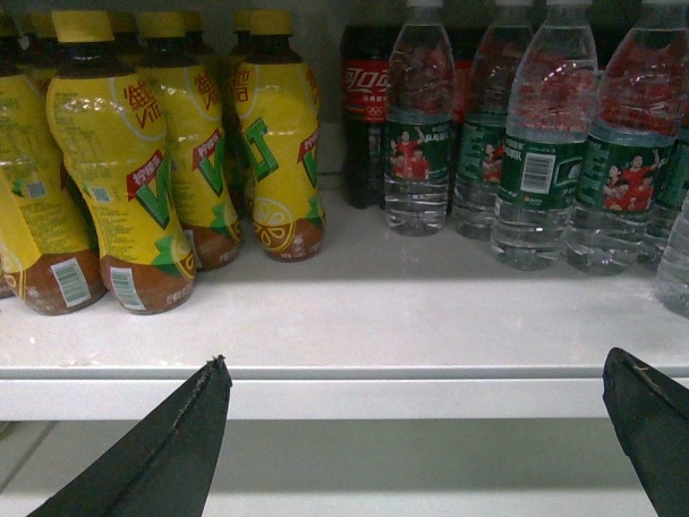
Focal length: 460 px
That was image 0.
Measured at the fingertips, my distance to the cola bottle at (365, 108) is 406 millimeters.
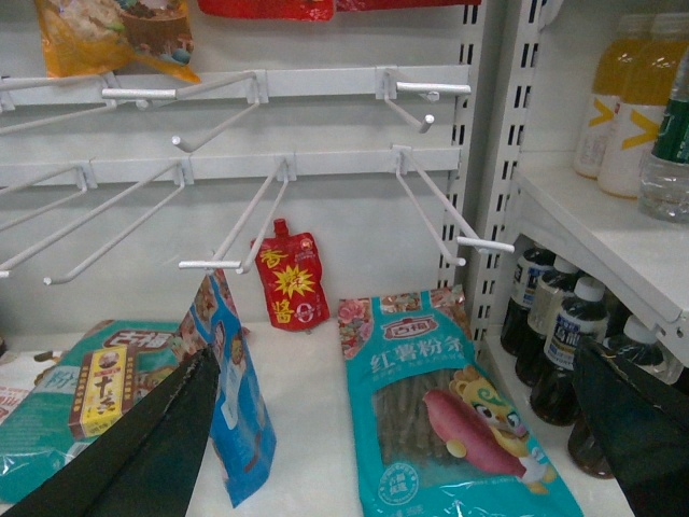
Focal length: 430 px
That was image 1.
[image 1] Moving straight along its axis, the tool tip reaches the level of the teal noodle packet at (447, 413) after 245 millimeters.
